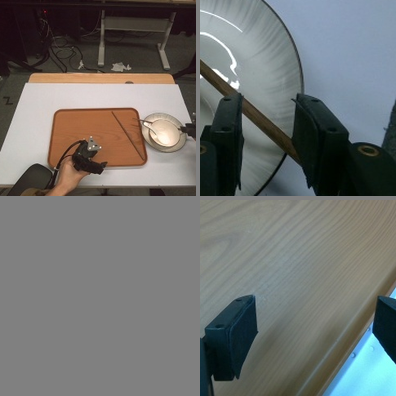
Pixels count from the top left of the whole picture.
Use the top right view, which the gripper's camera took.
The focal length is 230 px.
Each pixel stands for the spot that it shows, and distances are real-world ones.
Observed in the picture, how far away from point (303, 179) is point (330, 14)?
0.136 meters

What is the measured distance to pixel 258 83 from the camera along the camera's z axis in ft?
0.523

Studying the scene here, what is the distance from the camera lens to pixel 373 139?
18.0 centimetres

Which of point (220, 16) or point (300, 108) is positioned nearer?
point (300, 108)

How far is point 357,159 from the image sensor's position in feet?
0.229

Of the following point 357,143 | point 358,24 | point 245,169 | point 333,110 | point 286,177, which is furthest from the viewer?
point 358,24

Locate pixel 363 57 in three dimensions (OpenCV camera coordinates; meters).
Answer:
(0.050, -0.032, 0.201)

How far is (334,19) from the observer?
20.8cm

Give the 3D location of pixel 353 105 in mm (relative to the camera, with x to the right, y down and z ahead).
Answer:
(40, 6, 186)

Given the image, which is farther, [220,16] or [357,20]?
[357,20]

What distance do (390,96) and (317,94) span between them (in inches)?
2.17

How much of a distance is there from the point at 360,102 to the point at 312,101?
98 millimetres

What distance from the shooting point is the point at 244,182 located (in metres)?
0.130

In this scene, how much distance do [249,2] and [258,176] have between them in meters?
0.117

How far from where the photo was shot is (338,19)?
0.209 metres

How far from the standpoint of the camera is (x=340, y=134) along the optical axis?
0.077m

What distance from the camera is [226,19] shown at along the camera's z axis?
0.548ft
